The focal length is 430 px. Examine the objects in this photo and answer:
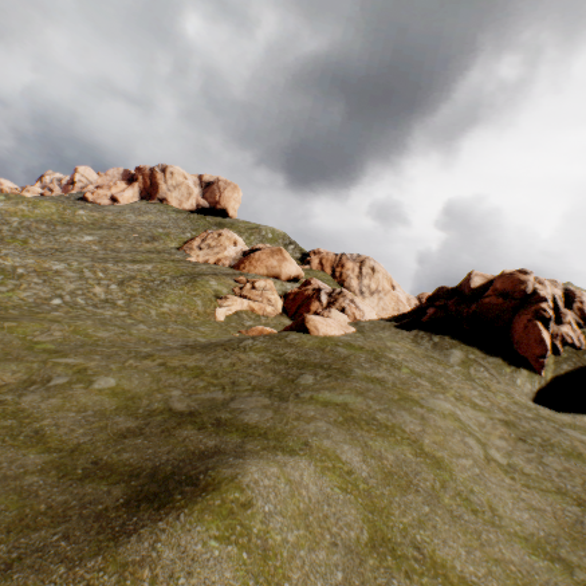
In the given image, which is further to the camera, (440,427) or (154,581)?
(440,427)

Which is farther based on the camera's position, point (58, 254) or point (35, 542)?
point (58, 254)

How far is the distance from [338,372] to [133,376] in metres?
7.96

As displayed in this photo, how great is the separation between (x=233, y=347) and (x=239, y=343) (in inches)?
24.5

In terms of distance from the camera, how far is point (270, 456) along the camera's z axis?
9457 mm

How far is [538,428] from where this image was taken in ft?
53.7

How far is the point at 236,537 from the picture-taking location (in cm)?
680

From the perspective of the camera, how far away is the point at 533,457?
1395 centimetres

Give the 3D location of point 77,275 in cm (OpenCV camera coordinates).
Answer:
(-2021, -174, 4024)

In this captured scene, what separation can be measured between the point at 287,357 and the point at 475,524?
10.8 m

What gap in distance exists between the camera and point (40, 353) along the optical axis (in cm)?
1882

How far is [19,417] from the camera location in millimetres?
12531

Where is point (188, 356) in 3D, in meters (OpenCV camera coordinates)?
(-4.76, 2.79, 19.90)

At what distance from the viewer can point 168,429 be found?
38.2 feet

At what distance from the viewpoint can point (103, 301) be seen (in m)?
36.0

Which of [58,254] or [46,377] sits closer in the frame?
[46,377]

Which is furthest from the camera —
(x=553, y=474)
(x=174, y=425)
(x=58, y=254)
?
(x=58, y=254)

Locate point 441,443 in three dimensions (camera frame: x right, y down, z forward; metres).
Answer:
(4.20, 4.18, 12.58)

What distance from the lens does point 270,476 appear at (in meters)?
8.28

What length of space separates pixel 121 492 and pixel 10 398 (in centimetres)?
819

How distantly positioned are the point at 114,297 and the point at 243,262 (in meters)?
23.8

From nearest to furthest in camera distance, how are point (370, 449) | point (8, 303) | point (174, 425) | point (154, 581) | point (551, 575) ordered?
point (154, 581) < point (551, 575) < point (370, 449) < point (174, 425) < point (8, 303)

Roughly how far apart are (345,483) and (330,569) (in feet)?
7.09
